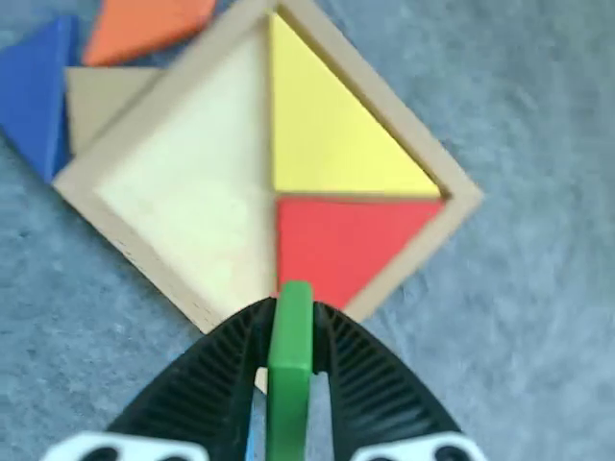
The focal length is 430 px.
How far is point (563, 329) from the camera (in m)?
0.196
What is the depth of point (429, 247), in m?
0.178
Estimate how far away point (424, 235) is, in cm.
17.7
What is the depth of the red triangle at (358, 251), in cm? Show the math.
Physical size ≈ 3.8 cm
Opposite edges: (358, 292), (359, 199)
Size in pixels = √((359 − 358)² + (292 − 199)²) = 93 px
Depth = focal length × physical size / size in pixels = 430 × 3.8 / 93 = 17.6 cm
